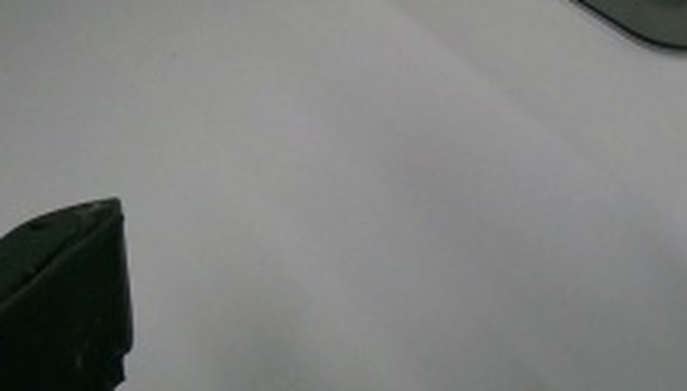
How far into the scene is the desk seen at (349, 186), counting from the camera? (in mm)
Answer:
Approximately 162 mm
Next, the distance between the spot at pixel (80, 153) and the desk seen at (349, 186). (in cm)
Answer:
Approximately 7 cm
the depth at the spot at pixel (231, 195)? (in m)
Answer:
Approximately 0.16 m
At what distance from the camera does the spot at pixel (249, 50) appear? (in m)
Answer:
Approximately 0.19 m
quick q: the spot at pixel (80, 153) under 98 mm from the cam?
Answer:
No
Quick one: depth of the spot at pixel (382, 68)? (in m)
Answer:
Approximately 0.18 m
